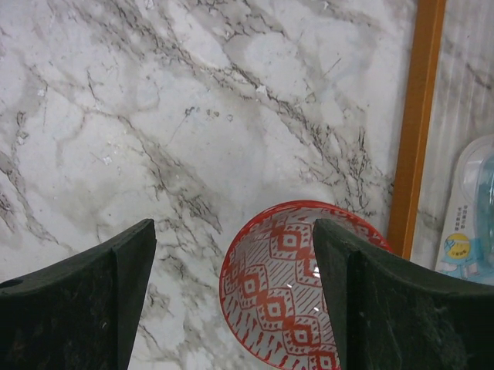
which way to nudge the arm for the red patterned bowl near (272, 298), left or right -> right
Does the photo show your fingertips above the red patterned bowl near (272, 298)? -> yes
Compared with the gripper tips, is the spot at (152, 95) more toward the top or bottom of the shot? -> top
